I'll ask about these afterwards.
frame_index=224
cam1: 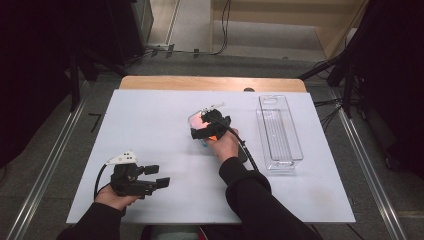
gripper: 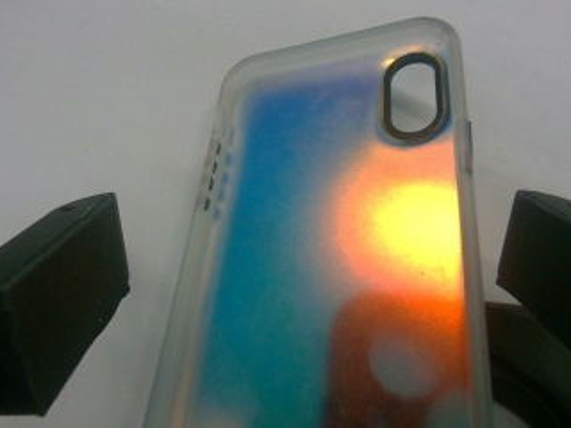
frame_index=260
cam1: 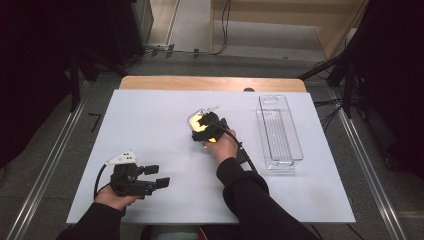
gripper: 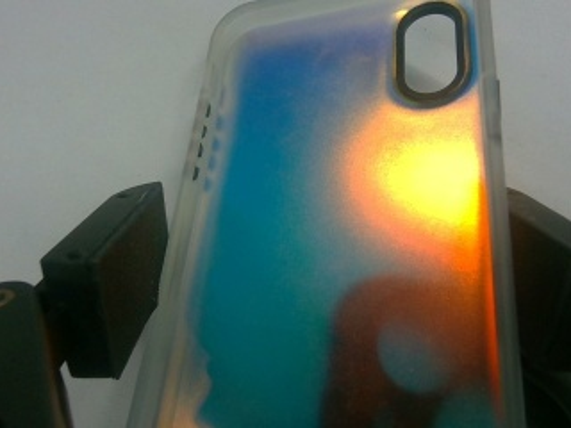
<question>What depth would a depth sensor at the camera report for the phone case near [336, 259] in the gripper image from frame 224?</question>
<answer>Relative to the camera, the phone case near [336, 259] in the gripper image from frame 224 sits at a depth of 0.089 m.</answer>
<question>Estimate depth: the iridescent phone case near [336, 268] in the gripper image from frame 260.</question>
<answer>From where the picture was taken, the iridescent phone case near [336, 268] in the gripper image from frame 260 is about 0.077 m away.</answer>
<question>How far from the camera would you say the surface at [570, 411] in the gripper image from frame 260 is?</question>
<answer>Looking through the camera, the surface at [570, 411] in the gripper image from frame 260 is about 0.071 m away.</answer>
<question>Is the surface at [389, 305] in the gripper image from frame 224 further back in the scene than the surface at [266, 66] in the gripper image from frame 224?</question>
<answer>no</answer>
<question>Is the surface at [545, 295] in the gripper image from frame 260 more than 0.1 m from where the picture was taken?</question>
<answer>no</answer>
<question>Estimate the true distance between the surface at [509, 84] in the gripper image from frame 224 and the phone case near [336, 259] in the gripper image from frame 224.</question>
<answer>Going straight from the surface at [509, 84] in the gripper image from frame 224 to the phone case near [336, 259] in the gripper image from frame 224 covers 0.099 m.</answer>
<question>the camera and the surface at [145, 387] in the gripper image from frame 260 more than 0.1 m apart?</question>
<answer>no</answer>
